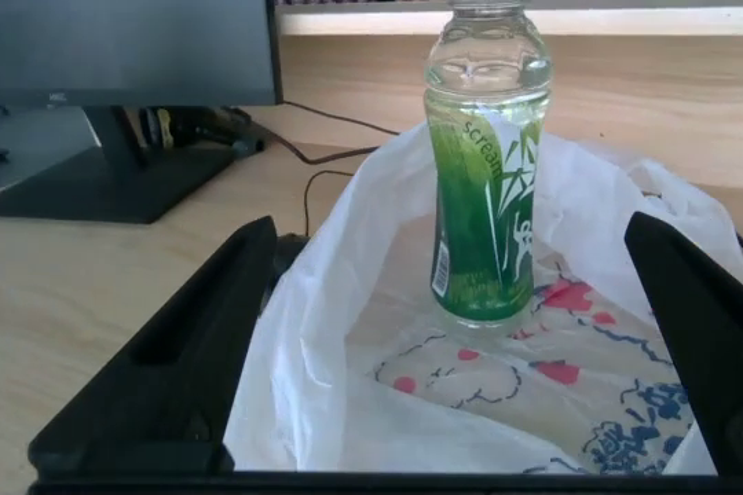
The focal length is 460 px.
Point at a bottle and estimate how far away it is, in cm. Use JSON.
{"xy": [489, 63], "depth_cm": 21.1}
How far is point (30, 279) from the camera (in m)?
0.41
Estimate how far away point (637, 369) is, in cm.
27.6
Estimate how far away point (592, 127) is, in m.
0.49
